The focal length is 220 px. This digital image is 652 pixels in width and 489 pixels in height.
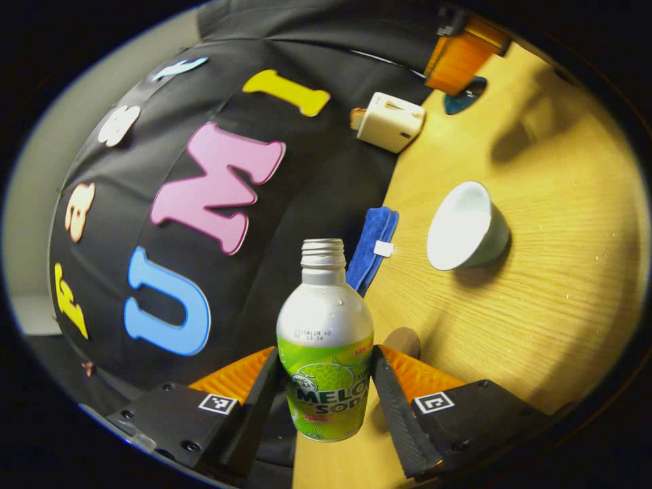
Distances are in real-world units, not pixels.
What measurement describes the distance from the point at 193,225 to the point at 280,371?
51.6 centimetres

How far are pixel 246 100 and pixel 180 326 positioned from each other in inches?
31.74

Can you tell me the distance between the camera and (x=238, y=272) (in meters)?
0.531

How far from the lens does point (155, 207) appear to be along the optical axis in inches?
18.79

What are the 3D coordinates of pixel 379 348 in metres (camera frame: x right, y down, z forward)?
(0.038, 0.082, 0.133)

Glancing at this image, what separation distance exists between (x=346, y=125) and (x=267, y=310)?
67.1 centimetres

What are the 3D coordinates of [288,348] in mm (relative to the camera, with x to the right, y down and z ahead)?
(-23, 72, 117)

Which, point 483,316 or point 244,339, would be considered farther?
point 244,339

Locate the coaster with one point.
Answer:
(402,341)

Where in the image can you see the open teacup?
(466, 228)

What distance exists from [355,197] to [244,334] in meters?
0.545

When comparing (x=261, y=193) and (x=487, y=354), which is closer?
(x=487, y=354)

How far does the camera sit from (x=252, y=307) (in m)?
0.544

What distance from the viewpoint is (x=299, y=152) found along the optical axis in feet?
1.846

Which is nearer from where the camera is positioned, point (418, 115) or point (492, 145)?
point (492, 145)

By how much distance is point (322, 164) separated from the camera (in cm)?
57.9

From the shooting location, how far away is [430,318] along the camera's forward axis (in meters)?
0.222

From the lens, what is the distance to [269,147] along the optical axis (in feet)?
1.760

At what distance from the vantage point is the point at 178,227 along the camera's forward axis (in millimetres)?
494
